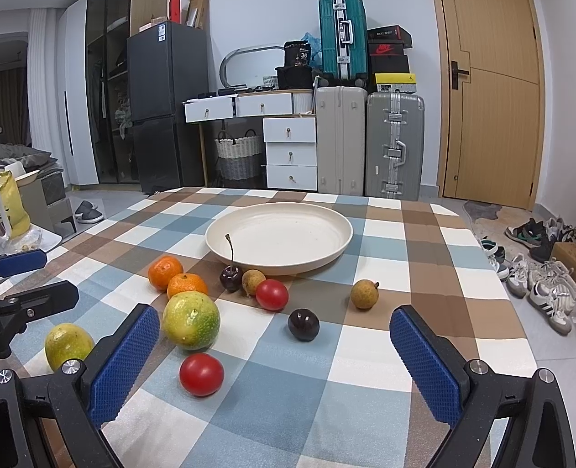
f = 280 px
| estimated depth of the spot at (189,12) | 196.3 cm |
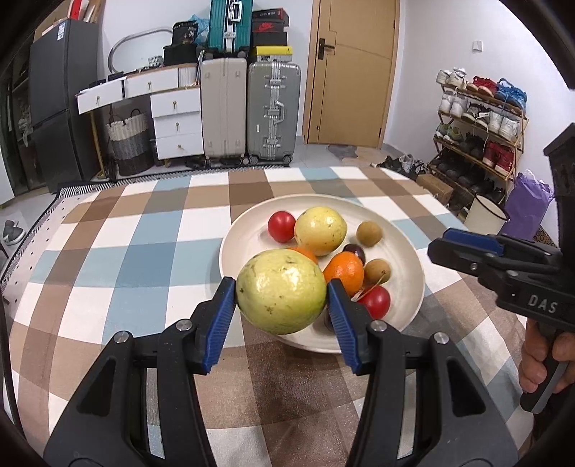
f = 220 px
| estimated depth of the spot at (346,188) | 40.8 cm |
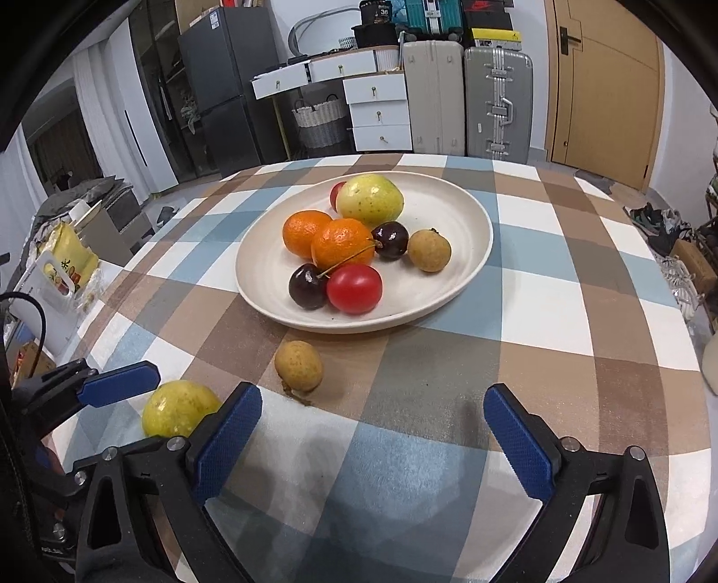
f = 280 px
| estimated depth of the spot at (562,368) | 13.6 cm |
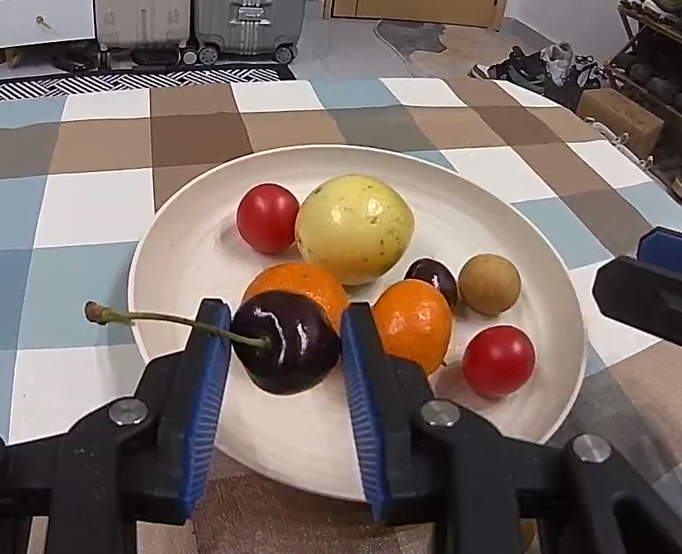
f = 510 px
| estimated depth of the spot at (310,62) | 171.3 cm |
